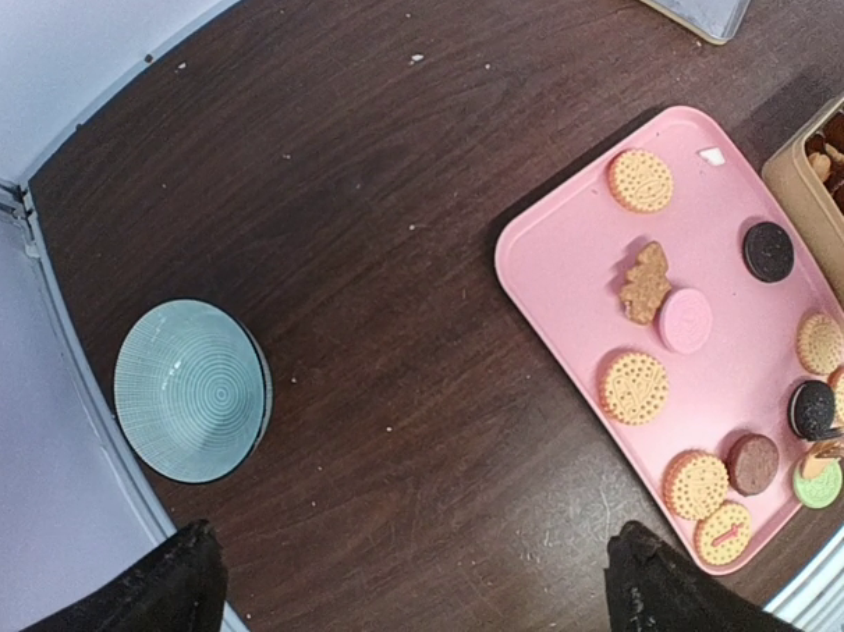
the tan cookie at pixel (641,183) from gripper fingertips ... 29.0 centimetres.
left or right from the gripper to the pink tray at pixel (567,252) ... Right.
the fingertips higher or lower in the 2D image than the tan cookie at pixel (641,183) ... Lower.
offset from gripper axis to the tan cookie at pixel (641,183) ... 15.6 centimetres to the right; 4.9 centimetres up.
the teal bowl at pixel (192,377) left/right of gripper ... Left.
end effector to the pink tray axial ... 22.7 centimetres.
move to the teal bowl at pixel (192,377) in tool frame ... 14.8 centimetres to the left; 7.1 centimetres down; 17.9 centimetres forward.
